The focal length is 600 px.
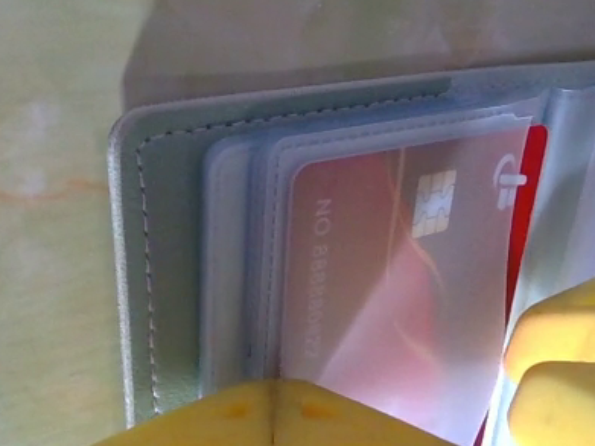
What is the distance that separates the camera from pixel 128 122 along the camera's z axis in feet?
0.24

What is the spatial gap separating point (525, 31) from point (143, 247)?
0.08 m

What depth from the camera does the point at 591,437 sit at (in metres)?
0.09

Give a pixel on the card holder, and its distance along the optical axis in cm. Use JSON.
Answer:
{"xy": [137, 264], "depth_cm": 8.1}

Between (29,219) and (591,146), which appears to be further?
(591,146)

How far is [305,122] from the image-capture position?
8.5cm

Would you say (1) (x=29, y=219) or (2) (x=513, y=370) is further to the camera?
(2) (x=513, y=370)

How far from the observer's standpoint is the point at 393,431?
75 mm

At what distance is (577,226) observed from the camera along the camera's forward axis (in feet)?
0.45

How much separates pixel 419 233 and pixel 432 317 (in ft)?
0.07

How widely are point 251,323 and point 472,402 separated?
0.07 m

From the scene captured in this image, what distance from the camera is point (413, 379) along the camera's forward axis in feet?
0.40

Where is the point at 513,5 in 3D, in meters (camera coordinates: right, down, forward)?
(0.038, -0.038, 0.105)

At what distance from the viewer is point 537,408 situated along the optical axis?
102 millimetres

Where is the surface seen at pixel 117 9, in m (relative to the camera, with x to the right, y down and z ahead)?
(-0.021, -0.025, 0.067)

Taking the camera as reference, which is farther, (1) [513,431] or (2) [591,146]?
(2) [591,146]

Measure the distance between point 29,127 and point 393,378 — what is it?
0.08 meters

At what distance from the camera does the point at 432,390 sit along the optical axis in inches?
5.03
